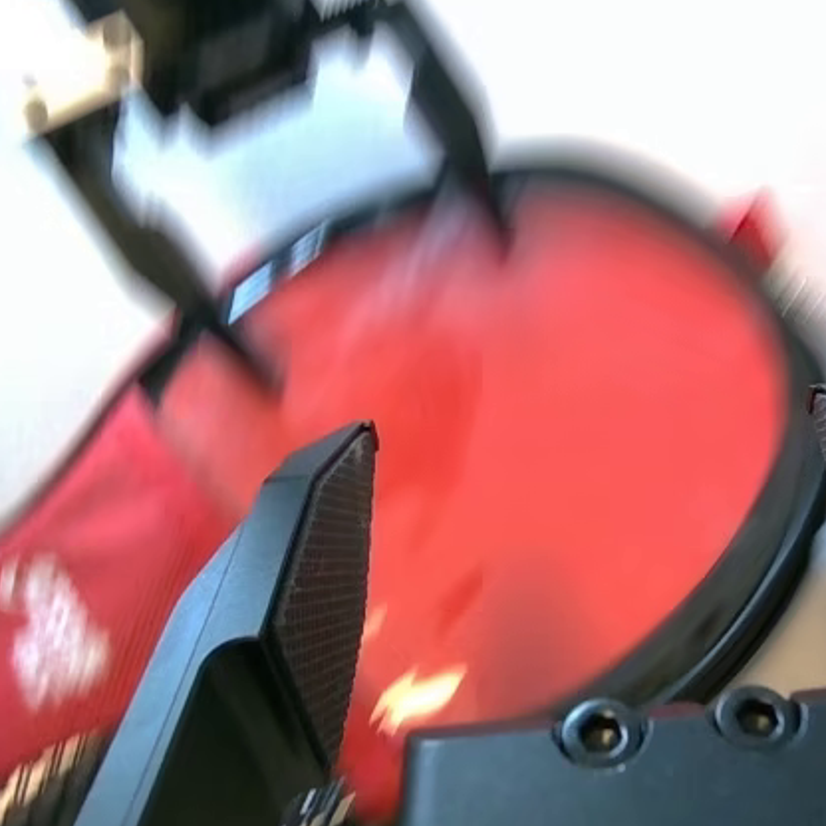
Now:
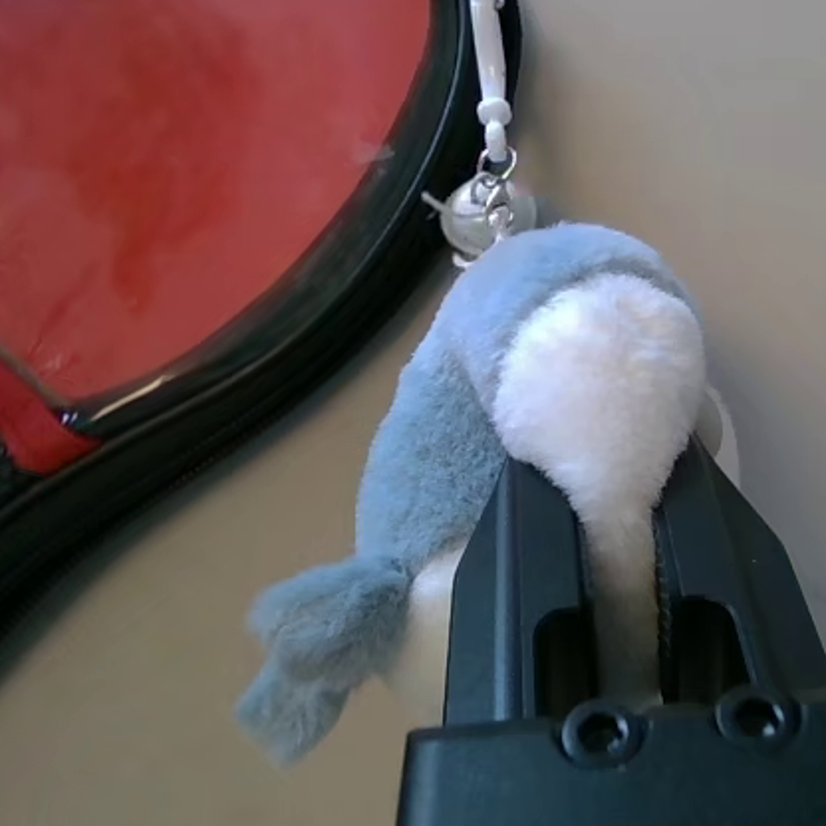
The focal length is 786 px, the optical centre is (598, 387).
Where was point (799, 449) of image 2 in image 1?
out of view
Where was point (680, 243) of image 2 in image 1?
out of view
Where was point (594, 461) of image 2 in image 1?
out of view
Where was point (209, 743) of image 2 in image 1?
out of view
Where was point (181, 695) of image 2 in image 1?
out of view
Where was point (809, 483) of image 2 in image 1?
out of view
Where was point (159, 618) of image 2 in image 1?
out of view
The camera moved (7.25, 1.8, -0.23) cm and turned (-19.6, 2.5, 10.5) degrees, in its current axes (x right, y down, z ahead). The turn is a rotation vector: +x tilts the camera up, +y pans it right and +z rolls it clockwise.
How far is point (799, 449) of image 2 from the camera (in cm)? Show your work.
Match in image 1: out of view, so can't triangulate
Depth by eye ≈ 19.4 cm
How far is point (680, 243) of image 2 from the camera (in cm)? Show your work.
Match in image 1: out of view, so can't triangulate
Depth by eye ≈ 20.3 cm
